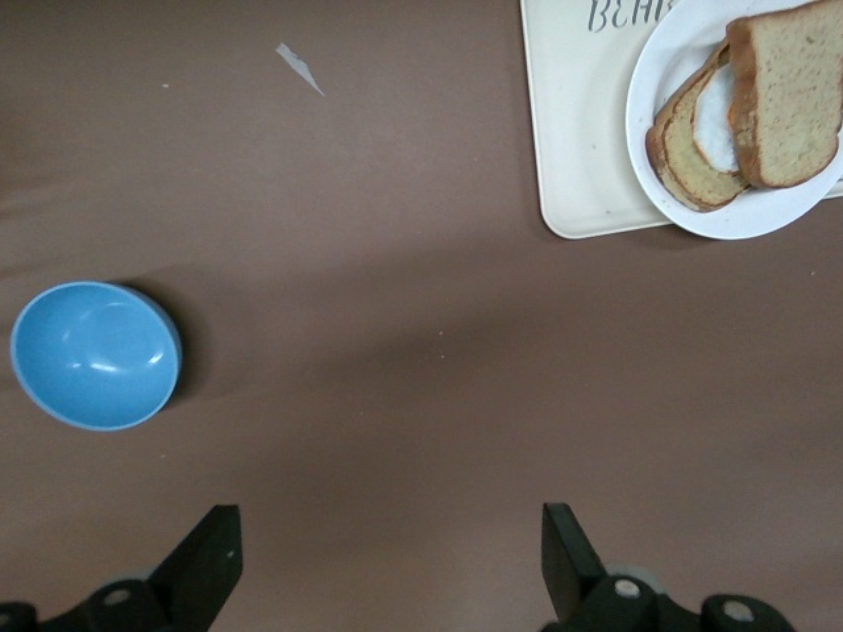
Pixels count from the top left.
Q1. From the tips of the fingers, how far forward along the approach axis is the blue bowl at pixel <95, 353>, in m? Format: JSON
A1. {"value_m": 0.312}

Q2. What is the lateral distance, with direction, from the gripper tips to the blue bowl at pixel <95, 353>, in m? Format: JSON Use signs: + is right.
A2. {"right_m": -0.300}

